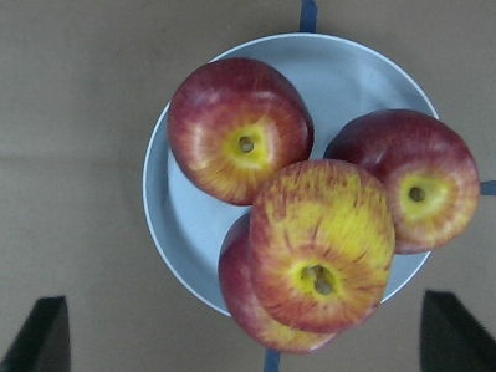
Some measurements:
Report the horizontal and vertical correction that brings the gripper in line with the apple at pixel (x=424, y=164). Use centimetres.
right by 9.7 centimeters, up by 1.4 centimeters
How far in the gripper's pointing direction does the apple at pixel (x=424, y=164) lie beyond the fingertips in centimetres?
12.5 centimeters
